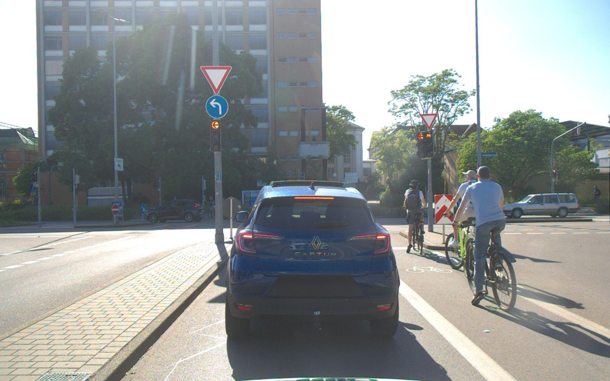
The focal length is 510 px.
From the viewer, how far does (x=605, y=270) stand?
9851mm

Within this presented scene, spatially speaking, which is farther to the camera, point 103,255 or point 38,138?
point 38,138

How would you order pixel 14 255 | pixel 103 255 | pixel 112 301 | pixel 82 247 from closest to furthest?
1. pixel 112 301
2. pixel 103 255
3. pixel 14 255
4. pixel 82 247

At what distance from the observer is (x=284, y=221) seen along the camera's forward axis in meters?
4.95

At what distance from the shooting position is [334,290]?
199 inches

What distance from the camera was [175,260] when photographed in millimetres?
10247

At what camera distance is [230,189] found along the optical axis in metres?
58.8

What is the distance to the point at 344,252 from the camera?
489 centimetres

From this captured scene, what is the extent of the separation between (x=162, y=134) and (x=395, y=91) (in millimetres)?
31815

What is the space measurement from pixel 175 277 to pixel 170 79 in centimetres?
4549

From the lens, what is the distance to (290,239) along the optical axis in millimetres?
4837

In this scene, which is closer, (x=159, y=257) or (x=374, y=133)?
(x=159, y=257)

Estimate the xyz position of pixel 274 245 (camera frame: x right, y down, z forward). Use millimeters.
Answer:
(-342, 524, 4858)

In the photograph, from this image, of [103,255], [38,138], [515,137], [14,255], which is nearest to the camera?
[103,255]

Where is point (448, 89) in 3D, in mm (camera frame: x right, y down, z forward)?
(19327, -13032, 71715)

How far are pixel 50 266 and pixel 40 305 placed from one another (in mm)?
4679

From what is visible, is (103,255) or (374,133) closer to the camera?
(103,255)

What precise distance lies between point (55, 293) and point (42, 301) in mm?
745

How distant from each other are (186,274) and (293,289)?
4235mm

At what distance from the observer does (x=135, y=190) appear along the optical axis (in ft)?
216

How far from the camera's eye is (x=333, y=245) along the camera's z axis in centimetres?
483

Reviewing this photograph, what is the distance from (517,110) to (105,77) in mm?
39063

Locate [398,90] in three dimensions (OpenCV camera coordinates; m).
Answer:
(11.76, -12.25, 68.38)
